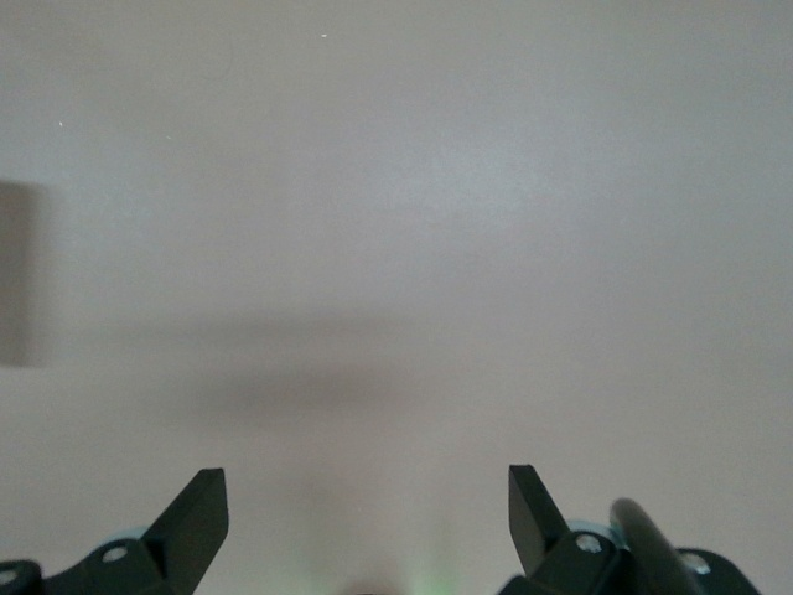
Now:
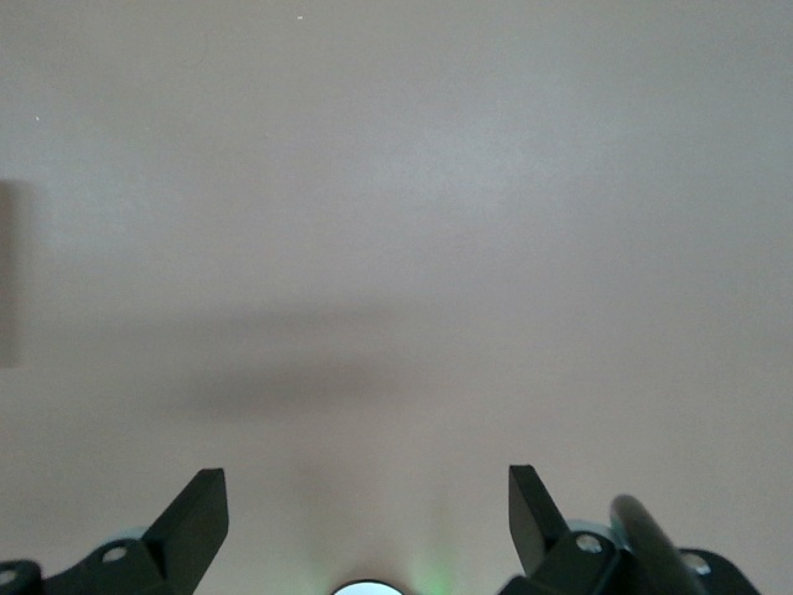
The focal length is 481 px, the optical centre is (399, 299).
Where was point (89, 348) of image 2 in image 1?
[100, 352]
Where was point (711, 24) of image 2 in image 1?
[723, 57]
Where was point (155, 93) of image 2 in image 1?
[178, 103]
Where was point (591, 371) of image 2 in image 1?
[597, 390]
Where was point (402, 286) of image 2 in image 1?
[413, 301]
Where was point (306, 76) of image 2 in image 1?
[327, 92]
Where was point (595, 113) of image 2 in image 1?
[608, 138]
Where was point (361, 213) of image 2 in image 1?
[376, 228]
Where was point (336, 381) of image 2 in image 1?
[345, 392]
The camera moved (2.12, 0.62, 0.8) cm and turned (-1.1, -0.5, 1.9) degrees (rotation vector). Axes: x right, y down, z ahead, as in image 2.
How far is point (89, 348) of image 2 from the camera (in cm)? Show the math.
Same point in image 1: (100, 352)
Lens distortion: small
Corrected for the turn = (100, 352) rotated by (1.1, 0.5, -1.9) degrees = (108, 352)
Parallax in x = 108 − 89 = 19 px
Pixels from centre = 108 − 399 = -291 px
Depth = (focal length × move right − pixels from centre × move ahead) ÷ parallax = (481 × 2.12 − (-291) × 0.8) ÷ 19 = (1019.72 − (-232.8)) ÷ 19 = 1252.52 ÷ 19 = 65.9 cm
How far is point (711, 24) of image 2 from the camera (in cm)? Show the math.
Same point in image 1: (723, 57)
Lens distortion: small
Corrected for the turn = (723, 57) rotated by (1.1, 0.5, -1.9) degrees = (724, 33)
Parallax in x = 724 − 711 = 13 px
Pixels from centre = 724 − 399 = 325 px
Depth = (focal length × move right − pixels from centre × move ahead) ÷ parallax = (481 × 2.12 − 325 × 0.8) ÷ 13 = (1019.72 − 260) ÷ 13 = 759.72 ÷ 13 = 58.4 cm
